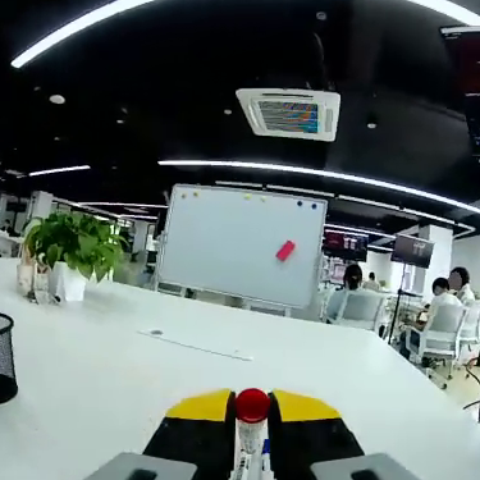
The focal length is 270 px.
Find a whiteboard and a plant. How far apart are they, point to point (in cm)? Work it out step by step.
Whiteboard: at (223, 238), depth ≈ 148.9 cm
Plant: at (81, 240), depth ≈ 70.5 cm
Gap in the image plane ≈ 39.1 cm
Depth gap = 148.9 - 70.5 = 78.4 cm
Total distance = √(gap in the image plane² + depth gap²) = √(39.1² + 78.4²) = 87.6 cm
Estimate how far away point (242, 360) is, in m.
0.568
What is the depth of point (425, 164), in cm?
297.6
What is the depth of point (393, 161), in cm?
320.7
